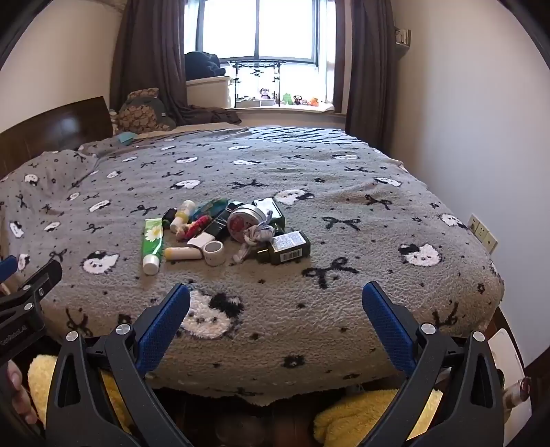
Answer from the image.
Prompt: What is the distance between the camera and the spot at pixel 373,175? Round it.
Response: approx. 63 cm

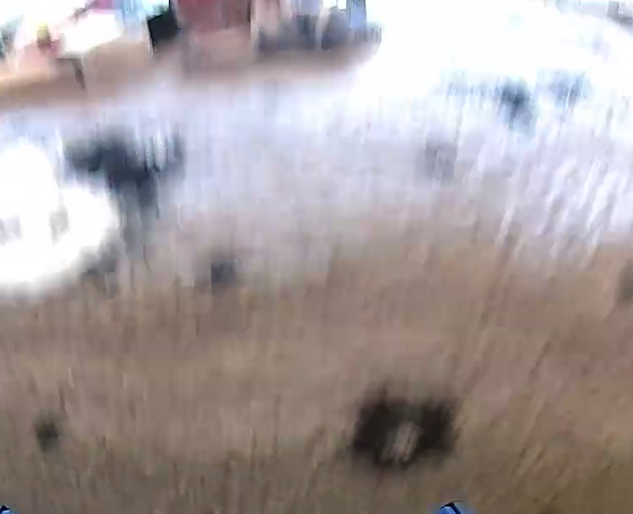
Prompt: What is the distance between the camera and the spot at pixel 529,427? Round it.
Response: approx. 12 cm

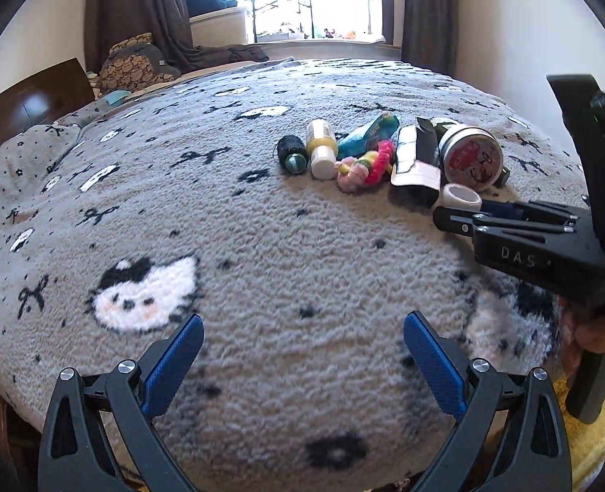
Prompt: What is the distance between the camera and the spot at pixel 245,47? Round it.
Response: approx. 115 cm

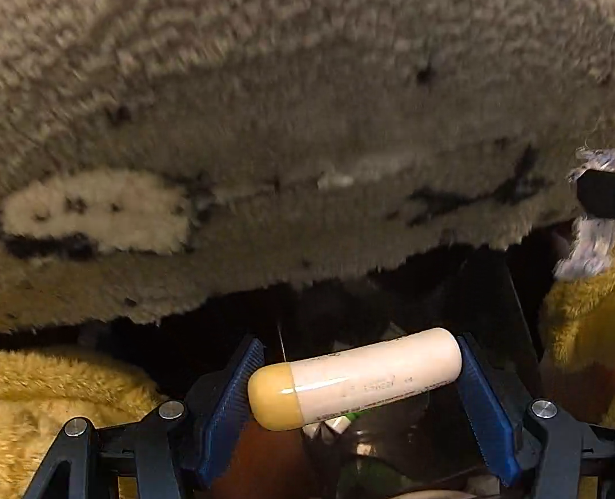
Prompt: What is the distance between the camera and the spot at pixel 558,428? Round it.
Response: approx. 6 cm

